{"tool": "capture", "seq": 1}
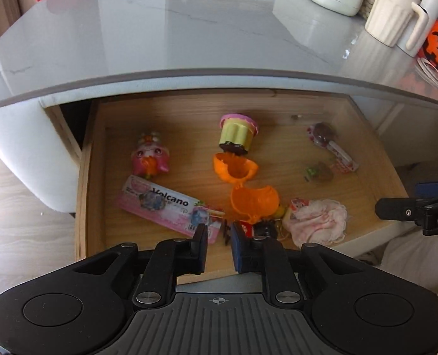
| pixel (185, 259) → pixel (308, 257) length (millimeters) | 49 |
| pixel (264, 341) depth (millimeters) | 44 |
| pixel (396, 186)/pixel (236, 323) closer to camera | pixel (236, 323) |
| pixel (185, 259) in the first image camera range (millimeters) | 92 |
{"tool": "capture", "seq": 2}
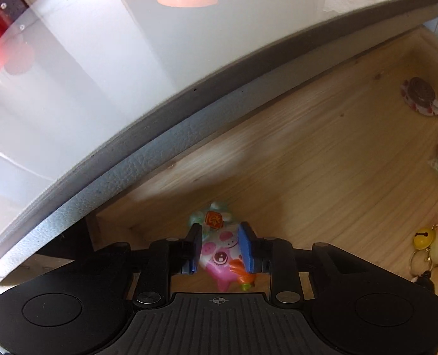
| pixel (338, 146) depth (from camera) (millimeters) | 205 |
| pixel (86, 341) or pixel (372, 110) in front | pixel (86, 341) |
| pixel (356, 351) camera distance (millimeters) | 35 |
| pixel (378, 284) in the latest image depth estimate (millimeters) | 56 |
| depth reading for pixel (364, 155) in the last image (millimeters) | 196 |
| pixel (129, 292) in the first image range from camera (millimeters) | 72 |
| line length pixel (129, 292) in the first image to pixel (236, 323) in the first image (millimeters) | 42 |
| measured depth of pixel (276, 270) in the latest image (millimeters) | 77 |
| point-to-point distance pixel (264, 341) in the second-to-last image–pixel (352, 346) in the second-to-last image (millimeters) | 22 |
